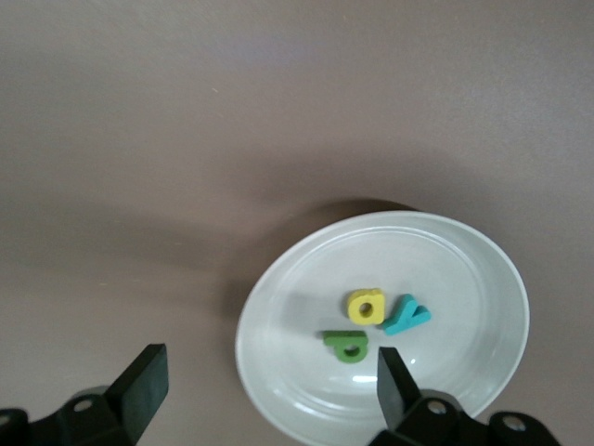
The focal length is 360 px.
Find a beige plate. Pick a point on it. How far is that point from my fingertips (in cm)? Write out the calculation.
Where the fingertips would meet: at (275, 355), depth ≈ 16.4 cm
Beige plate: at (306, 372), depth ≈ 27.1 cm
Ahead = object depth − fingertip depth = 27.1 − 16.4 = 10.7 cm
Right of the fingertips ≈ 1.6 cm
Down from the fingertips ≈ 5.2 cm
Total distance = √(ahead² + right² + down²) = √(10.7² + 1.6² + 5.2²) = 12.0 cm
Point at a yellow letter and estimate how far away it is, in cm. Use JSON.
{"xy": [366, 307], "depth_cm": 25.4}
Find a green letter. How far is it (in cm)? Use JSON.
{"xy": [347, 346], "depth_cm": 25.7}
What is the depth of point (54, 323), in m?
0.253
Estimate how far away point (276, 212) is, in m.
0.231
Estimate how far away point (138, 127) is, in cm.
21.0
